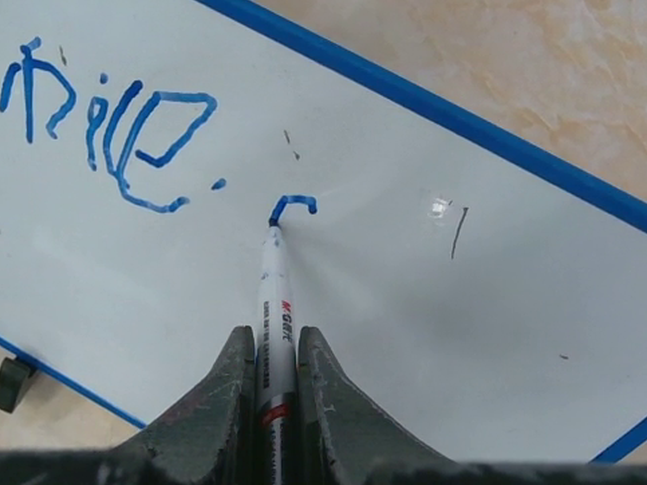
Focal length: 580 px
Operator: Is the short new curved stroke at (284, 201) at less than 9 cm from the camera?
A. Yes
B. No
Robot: B.
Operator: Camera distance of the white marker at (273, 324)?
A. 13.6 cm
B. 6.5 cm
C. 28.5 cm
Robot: A.
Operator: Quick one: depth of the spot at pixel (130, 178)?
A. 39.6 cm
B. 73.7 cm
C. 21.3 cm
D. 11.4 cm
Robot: C.
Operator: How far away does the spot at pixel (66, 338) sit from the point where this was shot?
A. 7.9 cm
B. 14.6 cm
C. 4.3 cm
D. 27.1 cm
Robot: D.
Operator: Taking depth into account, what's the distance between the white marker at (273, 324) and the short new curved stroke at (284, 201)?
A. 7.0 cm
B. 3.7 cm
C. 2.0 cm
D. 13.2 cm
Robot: A.
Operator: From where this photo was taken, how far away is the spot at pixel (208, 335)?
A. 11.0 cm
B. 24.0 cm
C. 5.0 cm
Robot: B.
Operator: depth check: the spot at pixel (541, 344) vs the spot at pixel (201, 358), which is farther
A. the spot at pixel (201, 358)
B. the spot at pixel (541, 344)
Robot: A.
